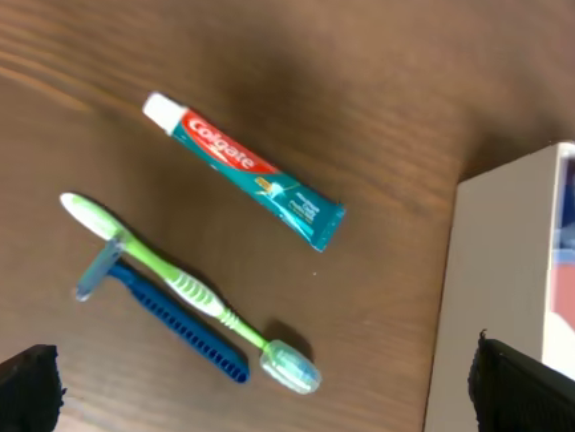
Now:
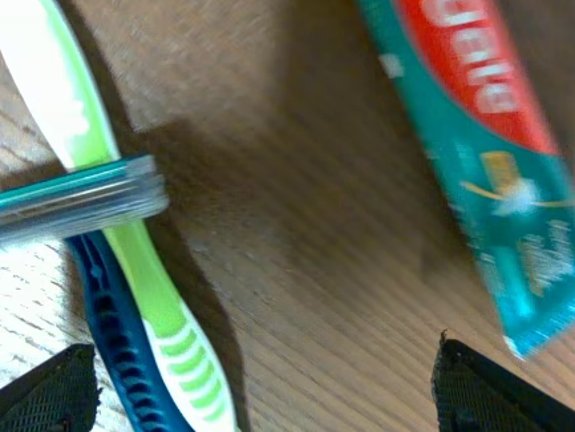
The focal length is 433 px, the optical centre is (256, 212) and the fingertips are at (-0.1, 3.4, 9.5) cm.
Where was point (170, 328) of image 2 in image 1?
[175, 277]
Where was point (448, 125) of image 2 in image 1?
[239, 176]
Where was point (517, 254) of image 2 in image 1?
[291, 210]
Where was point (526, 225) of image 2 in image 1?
[287, 198]
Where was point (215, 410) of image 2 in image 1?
[207, 299]
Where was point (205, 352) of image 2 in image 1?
[193, 281]
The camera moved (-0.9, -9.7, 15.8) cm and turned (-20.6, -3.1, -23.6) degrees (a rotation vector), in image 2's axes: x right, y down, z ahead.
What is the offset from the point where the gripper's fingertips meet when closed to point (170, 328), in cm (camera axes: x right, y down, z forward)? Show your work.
Same point in image 1: (175, 277)
Lens distortion: small
Corrected for the turn = (175, 277) rotated by (20.6, 3.1, 23.6) degrees = (210, 90)
Disparity in y = 90 - 328 = -238 px
Pixels from centre = 90 - 212 = -122 px
Depth = (focal length * move down - pixels from centre * move ahead) / disparity = (433 * (-9.7) - (-122) * 15.8) / (-238) = (-4200.1 - (-1927.6)) / (-238) = -2272.5 / (-238) = 9.5 cm
Right of the camera = (x - centre x) * depth / focal length = (170 - 256) * 9.5 / 433 = -1.9 cm
Down from the camera = (y - centre y) * depth / focal length = (328 - 212) * 9.5 / 433 = 2.5 cm
Offset = (right, down, depth) - fingertips = (-1.9, 2.5, 9.5) - (-0.1, 3.4, 9.5) = (-1.8, -0.9, 0.0) cm
Would the fingertips close on that exact spot? yes
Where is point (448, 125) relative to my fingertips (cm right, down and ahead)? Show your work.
Same point in image 1: (239, 176)
Lens distortion: small
Corrected for the turn = (239, 176) rotated by (20.6, 3.1, 23.6) degrees = (313, 12)
Disparity in x = 313 - 448 = -135 px
Pixels from centre = 313 - 256 = 57 px
Depth = (focal length * move right - pixels from centre * move ahead) / disparity = (433 * (-0.9) - 57 * 15.8) / (-135) = (-389.7 - 900.6) / (-135) = -1290.3 / (-135) = 9.6 cm
Right of the camera = (x - centre x) * depth / focal length = (448 - 256) * 9.6 / 433 = 4.3 cm
Down from the camera = (y - centre y) * depth / focal length = (125 - 212) * 9.6 / 433 = -1.9 cm
Offset = (right, down, depth) - fingertips = (4.3, -1.9, 9.6) - (-0.1, 3.4, 9.5) = (4.4, -5.3, 0.1) cm
Would the fingertips close on that exact spot? no
